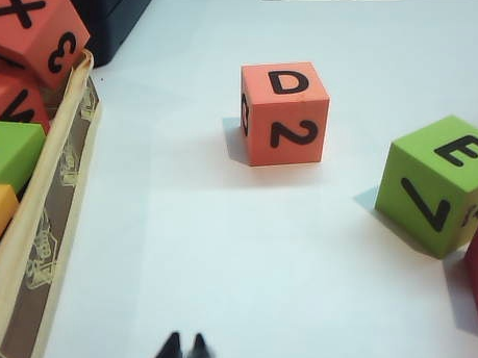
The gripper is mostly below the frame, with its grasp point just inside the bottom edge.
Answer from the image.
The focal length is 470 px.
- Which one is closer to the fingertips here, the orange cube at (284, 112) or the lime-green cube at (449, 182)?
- the lime-green cube
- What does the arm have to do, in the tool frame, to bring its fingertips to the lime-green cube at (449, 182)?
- right 11.6 cm, then down 4.4 cm, then forward 13.8 cm
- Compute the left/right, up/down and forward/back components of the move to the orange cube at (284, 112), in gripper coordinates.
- right 4.1 cm, then down 3.8 cm, then forward 21.2 cm
